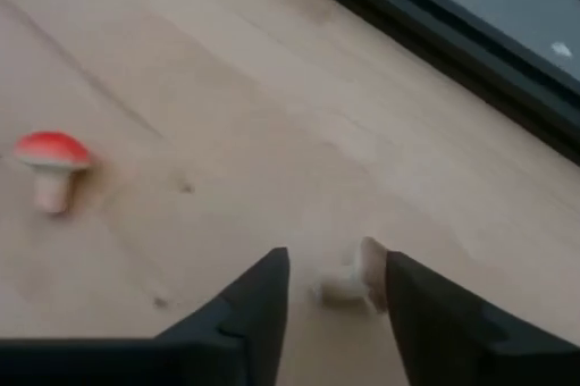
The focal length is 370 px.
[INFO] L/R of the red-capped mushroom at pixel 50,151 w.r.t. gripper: Left
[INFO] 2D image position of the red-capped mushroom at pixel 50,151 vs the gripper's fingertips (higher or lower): Higher
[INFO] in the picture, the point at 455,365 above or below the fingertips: Below
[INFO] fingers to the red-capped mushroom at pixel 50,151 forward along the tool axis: 0.06 metres
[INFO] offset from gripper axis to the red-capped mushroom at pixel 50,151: Left: 0.12 metres, then up: 0.02 metres
